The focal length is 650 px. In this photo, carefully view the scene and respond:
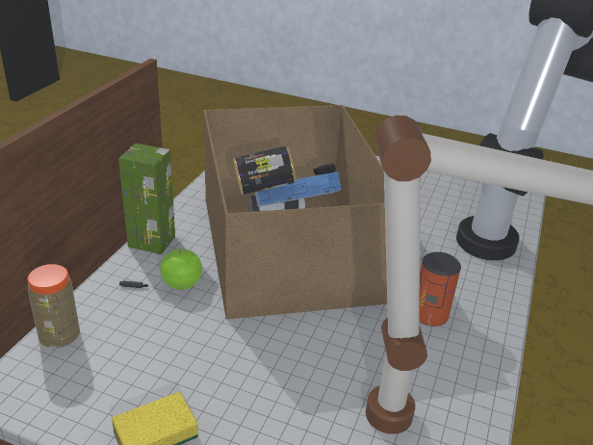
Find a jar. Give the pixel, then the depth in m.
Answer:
(53, 305), 1.015 m

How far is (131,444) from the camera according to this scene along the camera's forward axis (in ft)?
2.907

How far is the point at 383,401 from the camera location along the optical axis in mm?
953

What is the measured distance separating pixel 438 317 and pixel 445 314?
0.044 ft

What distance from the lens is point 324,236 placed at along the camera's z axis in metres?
1.092

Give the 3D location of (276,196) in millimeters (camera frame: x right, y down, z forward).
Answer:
(-39, -51, 1299)

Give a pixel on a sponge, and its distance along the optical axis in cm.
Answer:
(156, 426), 91.4 cm

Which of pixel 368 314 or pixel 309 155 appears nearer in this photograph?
pixel 368 314

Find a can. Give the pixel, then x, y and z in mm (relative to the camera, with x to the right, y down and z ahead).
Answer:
(265, 170), at (-59, -99, 1232)

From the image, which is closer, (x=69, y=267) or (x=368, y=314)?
(x=368, y=314)

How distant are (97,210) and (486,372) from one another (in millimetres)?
1094

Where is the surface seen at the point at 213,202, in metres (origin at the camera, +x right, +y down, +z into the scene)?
(-0.161, -0.038, 1.260)

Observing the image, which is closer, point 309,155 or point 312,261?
point 312,261

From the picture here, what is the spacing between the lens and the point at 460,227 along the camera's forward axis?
54.12 inches

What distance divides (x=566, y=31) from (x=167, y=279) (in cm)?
84.1

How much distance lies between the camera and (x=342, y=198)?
4.767 ft

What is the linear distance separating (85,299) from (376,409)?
0.560 metres

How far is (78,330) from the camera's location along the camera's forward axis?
108.5cm

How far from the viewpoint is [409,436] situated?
0.963 meters

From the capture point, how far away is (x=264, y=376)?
3.427ft

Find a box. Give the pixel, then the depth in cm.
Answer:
(147, 197), 122.8 cm
